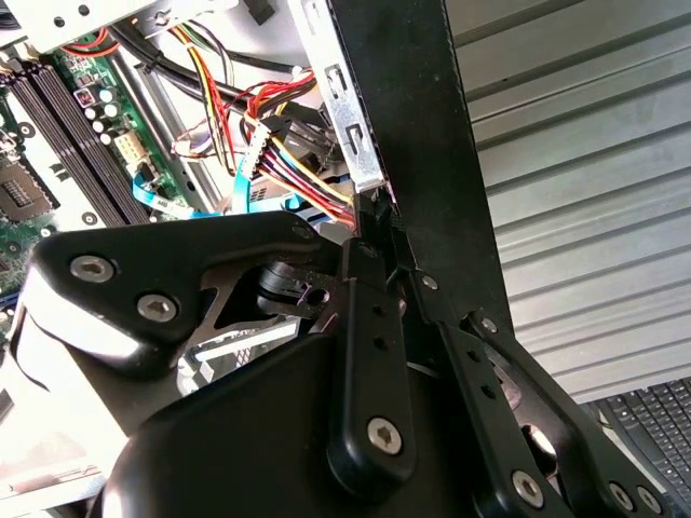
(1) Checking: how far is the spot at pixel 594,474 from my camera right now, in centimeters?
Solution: The spot at pixel 594,474 sits about 8.3cm away.
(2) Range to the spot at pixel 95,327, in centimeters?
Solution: Somewhere near 6.6cm.
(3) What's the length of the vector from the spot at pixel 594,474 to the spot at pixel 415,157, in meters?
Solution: approx 0.114m
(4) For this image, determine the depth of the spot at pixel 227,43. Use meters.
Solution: 0.293m or so.
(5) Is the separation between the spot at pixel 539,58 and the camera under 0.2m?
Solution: no
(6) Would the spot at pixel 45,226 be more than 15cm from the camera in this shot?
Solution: yes
